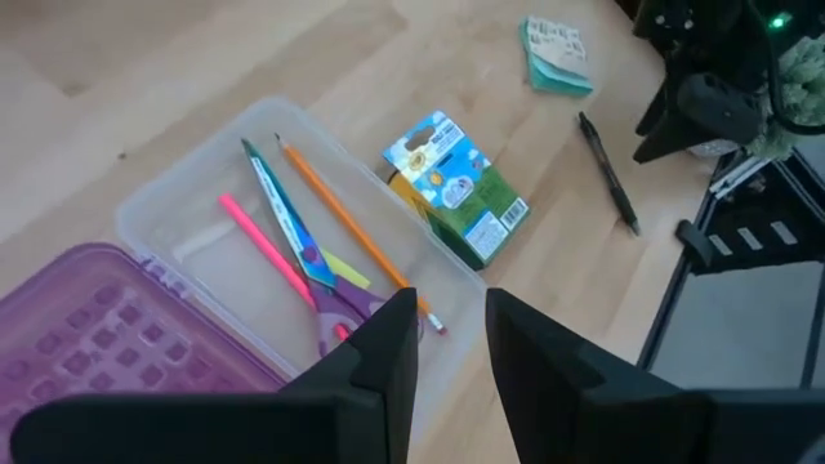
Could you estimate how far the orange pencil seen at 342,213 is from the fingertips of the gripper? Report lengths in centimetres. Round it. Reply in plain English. The gap from the gripper tips to the orange pencil seen at 342,213 is around 21 cm.
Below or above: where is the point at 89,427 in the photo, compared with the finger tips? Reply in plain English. In the photo, the point at 89,427 is below the finger tips.
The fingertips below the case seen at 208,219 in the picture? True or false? True.
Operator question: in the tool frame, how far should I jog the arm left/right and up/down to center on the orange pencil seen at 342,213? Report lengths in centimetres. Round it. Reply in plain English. In the tool frame, pointing the fingers straight at the orange pencil seen at 342,213 calls for a shift of 6 cm to the left and 3 cm down.
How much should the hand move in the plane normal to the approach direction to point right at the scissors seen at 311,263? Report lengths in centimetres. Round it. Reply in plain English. Aligning the claw with the scissors seen at 311,263 in the end effector's frame takes 8 cm to the left and 5 cm down.
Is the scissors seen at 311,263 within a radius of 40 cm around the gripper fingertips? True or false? True.
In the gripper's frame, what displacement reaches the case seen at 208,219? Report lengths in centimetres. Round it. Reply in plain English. The TCP reaches the case seen at 208,219 after a tool-frame translation of 15 cm to the left, 3 cm down and 16 cm forward.
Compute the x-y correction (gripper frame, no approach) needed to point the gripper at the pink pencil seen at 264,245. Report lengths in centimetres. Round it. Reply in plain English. The sideways and vertical offset from the gripper's axis to the pink pencil seen at 264,245 is 11 cm to the left and 4 cm down.
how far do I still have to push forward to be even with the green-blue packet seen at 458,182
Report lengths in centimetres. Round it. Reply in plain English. Depth-wise, along the approach, the green-blue packet seen at 458,182 lies in front of the fingers by 22 cm.
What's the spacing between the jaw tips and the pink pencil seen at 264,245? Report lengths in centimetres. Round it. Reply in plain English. The Euclidean distance from the gripper fingertips to the pink pencil seen at 264,245 is 20 cm.
